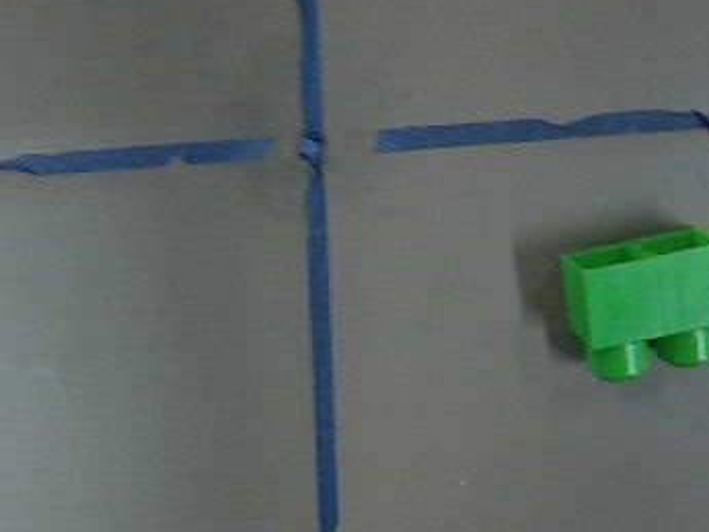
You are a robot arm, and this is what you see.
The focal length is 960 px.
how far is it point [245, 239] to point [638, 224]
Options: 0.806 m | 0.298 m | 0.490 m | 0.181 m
0.181 m
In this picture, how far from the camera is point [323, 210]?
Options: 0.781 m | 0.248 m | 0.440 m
0.440 m
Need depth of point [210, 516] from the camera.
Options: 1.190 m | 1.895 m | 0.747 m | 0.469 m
0.469 m
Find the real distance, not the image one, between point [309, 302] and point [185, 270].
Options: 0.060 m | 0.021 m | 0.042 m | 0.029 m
0.060 m
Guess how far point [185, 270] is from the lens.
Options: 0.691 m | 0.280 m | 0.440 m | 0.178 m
0.440 m
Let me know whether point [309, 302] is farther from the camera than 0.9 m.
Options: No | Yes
No
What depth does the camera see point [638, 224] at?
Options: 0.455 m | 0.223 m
0.455 m
